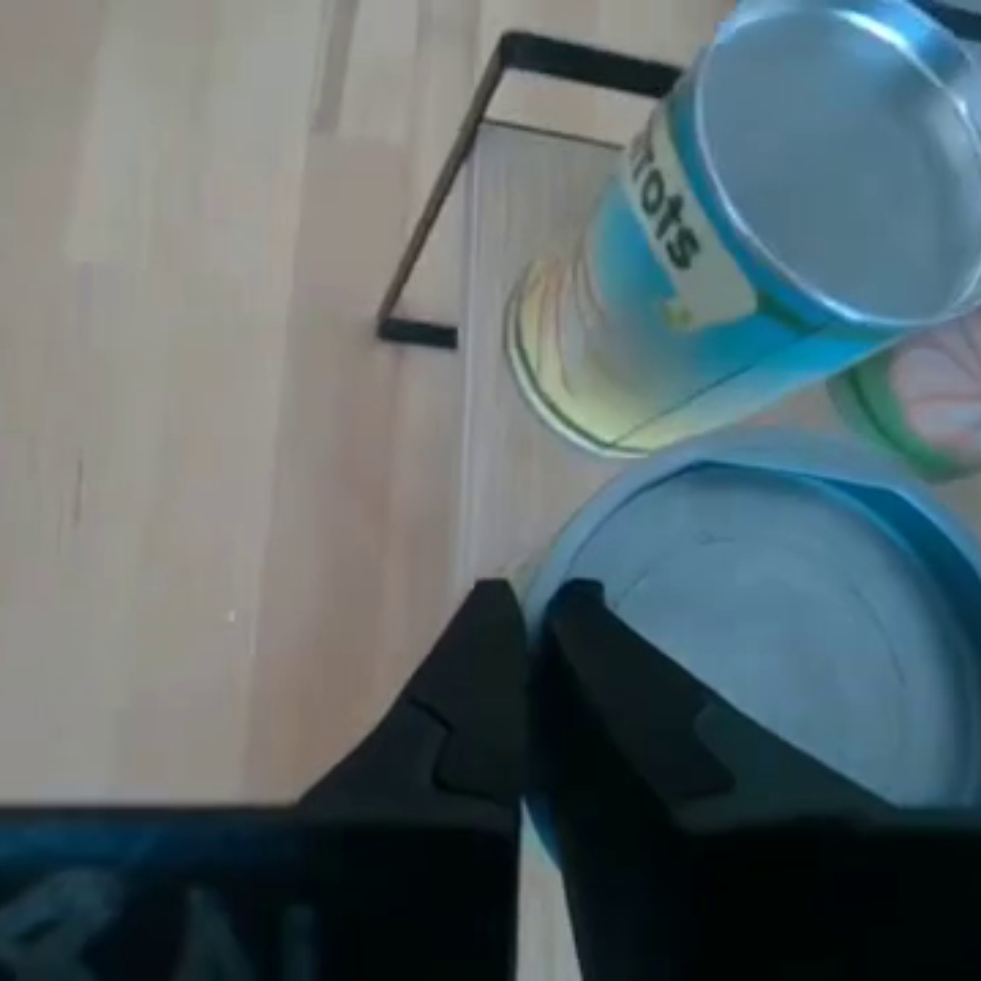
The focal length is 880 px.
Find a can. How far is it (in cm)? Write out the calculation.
Position in the image: (807, 216)
Endpoints: (683, 78), (823, 376)
Apparent size = √((823 − 683)² + (376 − 78)²) = 329 px
Actual size ≈ 6.2 cm
Depth = focal length × actual size / apparent size = 880 × 6.2 / 329 = 16.6 cm
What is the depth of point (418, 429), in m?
0.384
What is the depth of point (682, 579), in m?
0.115
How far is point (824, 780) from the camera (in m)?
0.062
